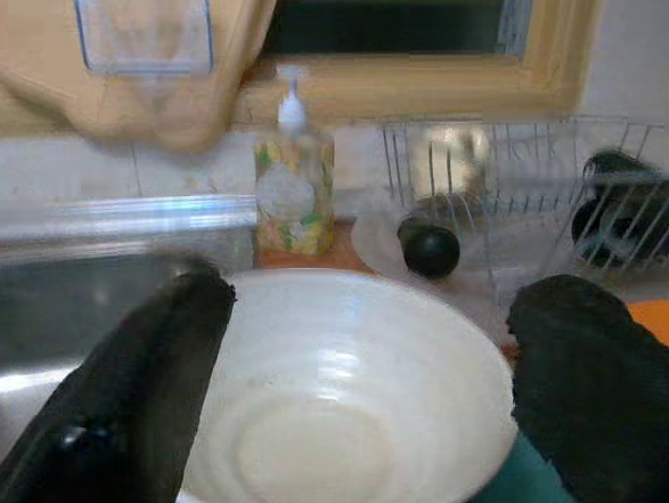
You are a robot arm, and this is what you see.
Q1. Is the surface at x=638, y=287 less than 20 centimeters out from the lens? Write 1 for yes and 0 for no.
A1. 0

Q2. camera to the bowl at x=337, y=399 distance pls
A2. 24.9 centimeters

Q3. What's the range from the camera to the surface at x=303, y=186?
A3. 45.1 centimeters

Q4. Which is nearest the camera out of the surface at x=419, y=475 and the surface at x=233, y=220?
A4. The surface at x=419, y=475

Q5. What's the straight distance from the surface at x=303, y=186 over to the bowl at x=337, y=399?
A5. 25.0 centimeters

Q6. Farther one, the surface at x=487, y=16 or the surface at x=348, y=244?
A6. The surface at x=487, y=16

